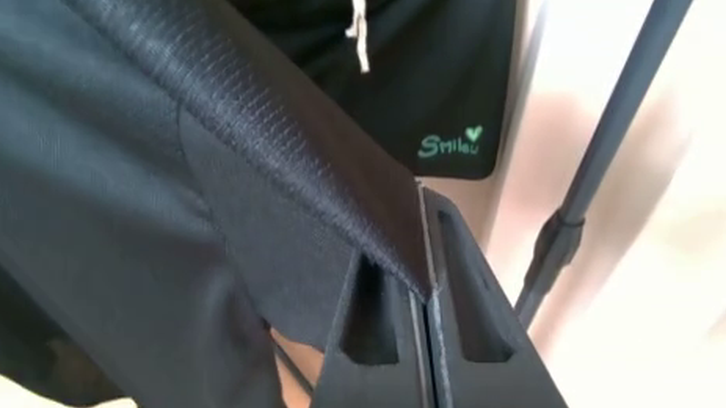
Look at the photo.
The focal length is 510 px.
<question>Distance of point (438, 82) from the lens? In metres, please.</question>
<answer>0.648 metres</answer>
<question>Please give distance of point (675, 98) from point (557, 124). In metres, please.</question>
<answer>0.182 metres</answer>
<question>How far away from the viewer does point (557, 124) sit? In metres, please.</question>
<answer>0.640 metres</answer>
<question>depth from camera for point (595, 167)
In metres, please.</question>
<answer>0.384 metres</answer>
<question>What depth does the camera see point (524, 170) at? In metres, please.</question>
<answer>0.704 metres</answer>
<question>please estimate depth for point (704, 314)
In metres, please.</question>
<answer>0.617 metres</answer>
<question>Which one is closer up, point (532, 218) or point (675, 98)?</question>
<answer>point (675, 98)</answer>
